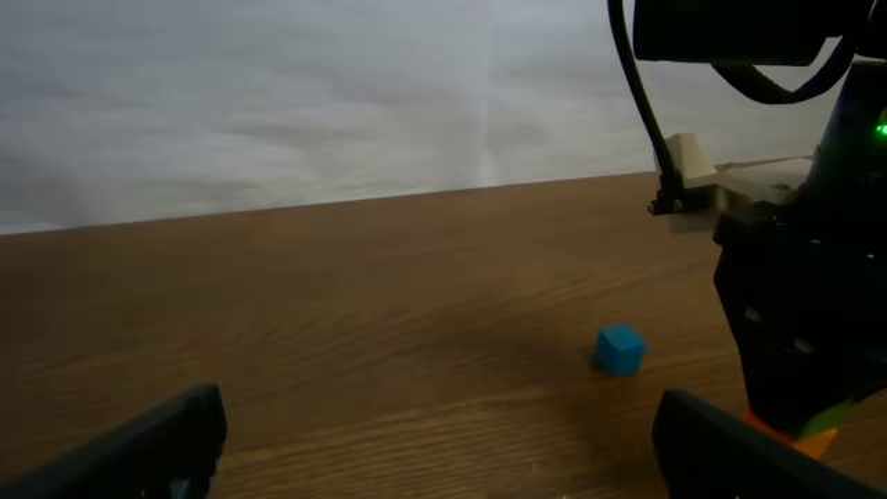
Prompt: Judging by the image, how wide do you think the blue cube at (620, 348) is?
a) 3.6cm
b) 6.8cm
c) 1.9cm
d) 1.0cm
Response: a)

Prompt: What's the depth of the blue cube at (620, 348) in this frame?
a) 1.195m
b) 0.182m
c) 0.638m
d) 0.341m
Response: d)

